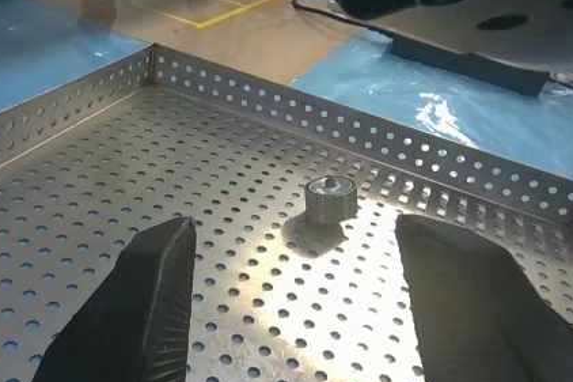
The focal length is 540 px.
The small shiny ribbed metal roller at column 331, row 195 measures 0.034 m across.
